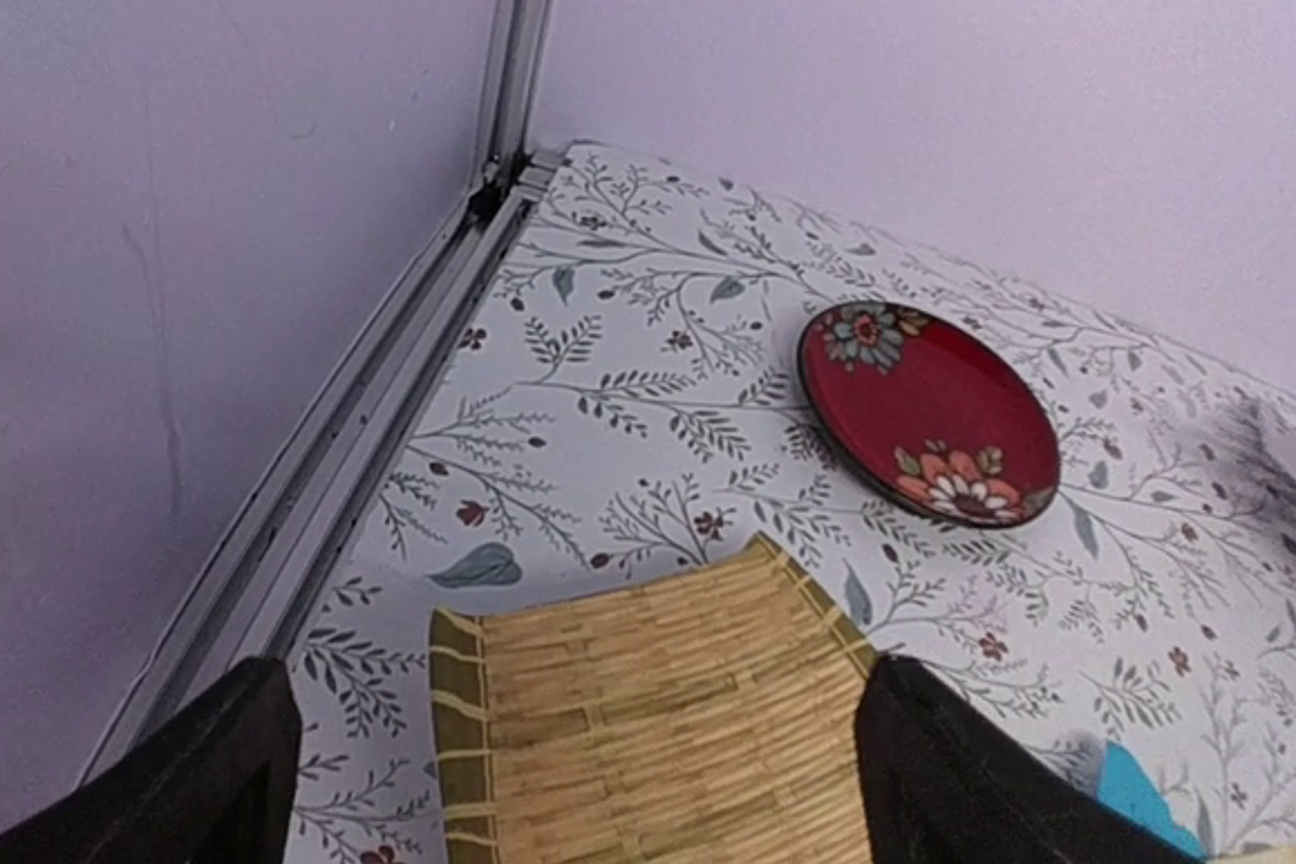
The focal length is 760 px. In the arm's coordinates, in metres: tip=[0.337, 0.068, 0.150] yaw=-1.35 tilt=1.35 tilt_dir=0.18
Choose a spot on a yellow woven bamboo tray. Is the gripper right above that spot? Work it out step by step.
Yellow woven bamboo tray: pixel (652, 712)
Going straight down, the gripper lands: below the picture
Error right in the picture ~ 0.047 m
Error up in the picture ~ 0.053 m
Picture right, in the arm's axes = (cos(yaw), sin(yaw)) = (cos(-1.35), sin(-1.35)) = (0.219, -0.976)
Picture up, in the arm's axes = (-sin(yaw), cos(yaw)) = (0.976, 0.219)
Move = error right * picture right + error up * picture up = 0.047 * (0.219, -0.976) + 0.053 * (0.976, 0.219) = (0.062, -0.034) m
New position = tip + move = (0.337, 0.068) + (0.062, -0.034) = (0.399, 0.034) m
Length of the move = sqrt(0.062**2 + (-0.034)**2) = 0.071 m
Lined up (within 0.02 m)? 0.071 >= 0.02, so no
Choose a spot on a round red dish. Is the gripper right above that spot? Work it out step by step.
Round red dish: pixel (925, 412)
Going straight down, the gripper lands: below the picture
Error right in the picture ~ 0.210 m
Error up in the picture ~ 0.220 m
Picture right, in the arm's axes = (cos(yaw), sin(yaw)) = (cos(-1.35), sin(-1.35)) = (0.219, -0.976)
Picture up, in the arm's axes = (-sin(yaw), cos(yaw)) = (0.976, 0.219)
Move = error right * picture right + error up * picture up = 0.210 * (0.219, -0.976) + 0.220 * (0.976, 0.219) = (0.261, -0.157) m
New position = tip + move = (0.337, 0.068) + (0.261, -0.157) = (0.598, -0.089) m
Length of the move = sqrt(0.261**2 + (-0.157)**2) = 0.305 m
Lined up (within 0.02 m)? 0.305 >= 0.02, so no
